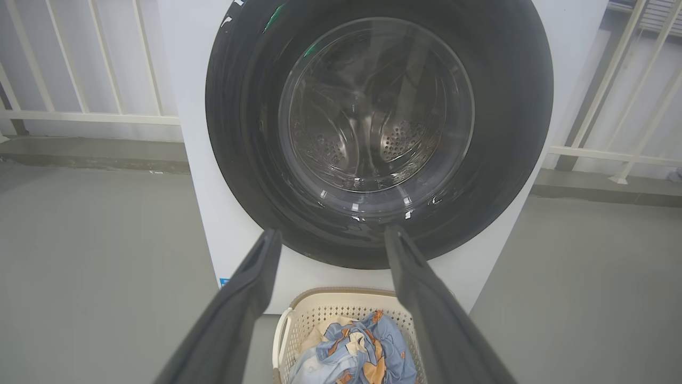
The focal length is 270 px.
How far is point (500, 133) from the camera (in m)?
0.365
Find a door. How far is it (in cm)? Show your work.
Pixel: (511, 134)
Endpoints: (209, 134), (546, 134)
Size in the image = 546 - 209 = 337 px
Real size: about 45.9 cm
Distance = focal length * real size / size in the image = 270 * 45.9 / 337 = 36.8 cm
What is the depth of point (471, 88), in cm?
35.8
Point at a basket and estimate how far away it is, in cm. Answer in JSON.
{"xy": [299, 320], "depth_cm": 50.5}
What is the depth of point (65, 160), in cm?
112.4
